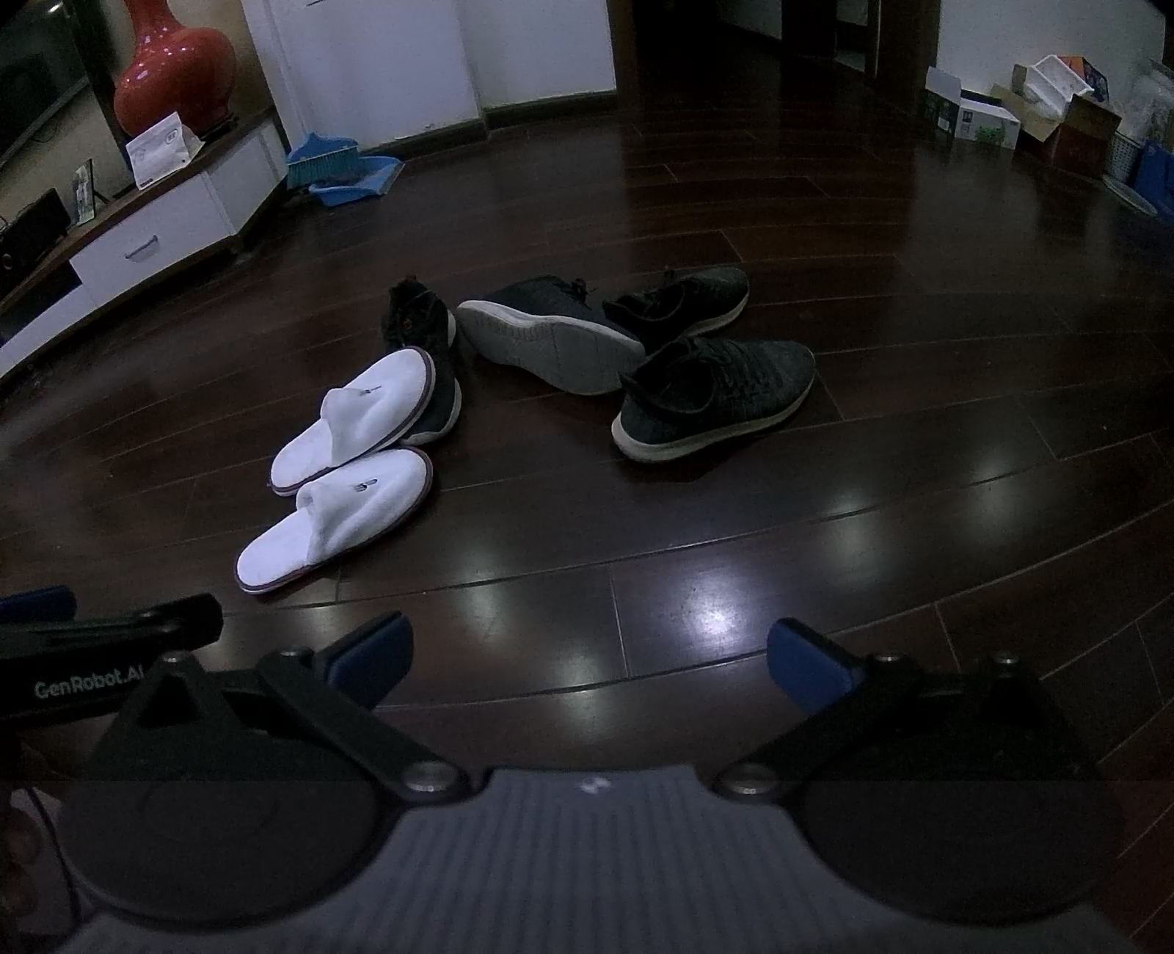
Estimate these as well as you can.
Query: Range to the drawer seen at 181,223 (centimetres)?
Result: Maybe 93.6 centimetres.
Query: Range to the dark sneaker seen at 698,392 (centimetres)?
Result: Maybe 53.2 centimetres.
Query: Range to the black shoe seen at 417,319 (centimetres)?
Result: Maybe 66.0 centimetres.
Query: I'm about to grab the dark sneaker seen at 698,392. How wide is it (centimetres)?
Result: Around 11.0 centimetres across.
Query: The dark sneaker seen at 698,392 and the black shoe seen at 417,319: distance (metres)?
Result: Close to 0.379 metres.
